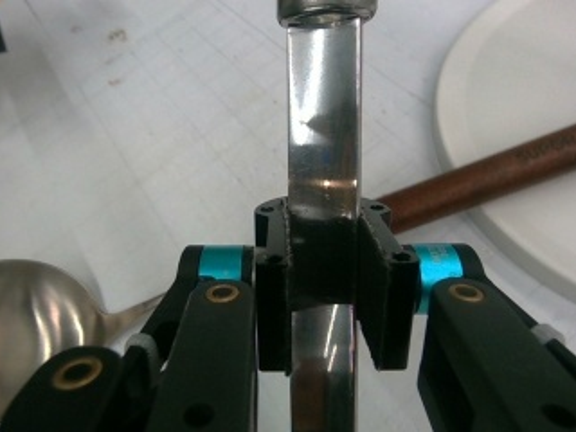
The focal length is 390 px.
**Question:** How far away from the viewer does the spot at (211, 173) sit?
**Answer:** About 22.2 cm.

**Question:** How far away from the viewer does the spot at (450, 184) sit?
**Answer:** About 15.6 cm.

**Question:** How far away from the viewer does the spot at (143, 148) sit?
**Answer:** About 24.3 cm.

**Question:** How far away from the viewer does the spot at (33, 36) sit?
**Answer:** About 33.9 cm.

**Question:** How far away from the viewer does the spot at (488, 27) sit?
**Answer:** About 21.0 cm.

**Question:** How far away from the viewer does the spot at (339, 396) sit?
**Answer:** About 9.4 cm.

